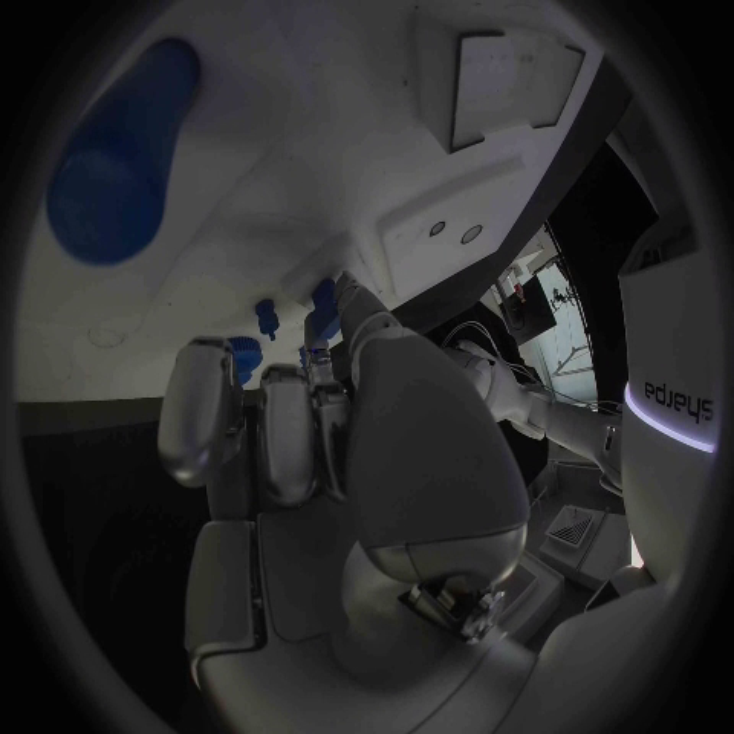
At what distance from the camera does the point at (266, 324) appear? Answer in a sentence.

By my estimate, the point at (266, 324) is 12.4 cm from the camera.

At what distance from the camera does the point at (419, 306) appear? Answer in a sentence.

By my estimate, the point at (419, 306) is 32.3 cm from the camera.

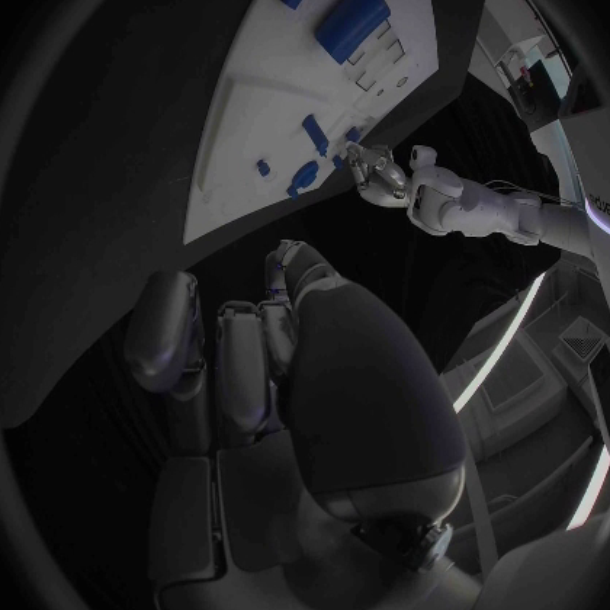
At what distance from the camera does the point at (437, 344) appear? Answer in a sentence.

By my estimate, the point at (437, 344) is 101.6 cm from the camera.

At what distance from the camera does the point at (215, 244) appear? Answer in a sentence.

By my estimate, the point at (215, 244) is 36.5 cm from the camera.

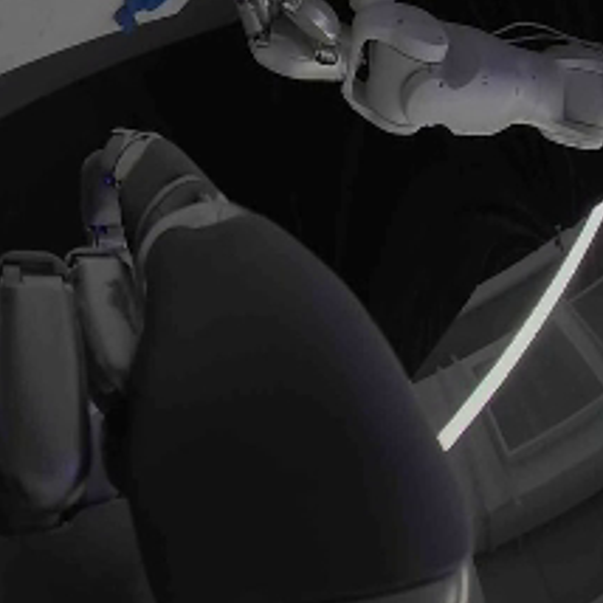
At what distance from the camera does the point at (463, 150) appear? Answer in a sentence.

By my estimate, the point at (463, 150) is 115.5 cm from the camera.

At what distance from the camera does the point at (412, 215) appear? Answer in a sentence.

By my estimate, the point at (412, 215) is 116.7 cm from the camera.

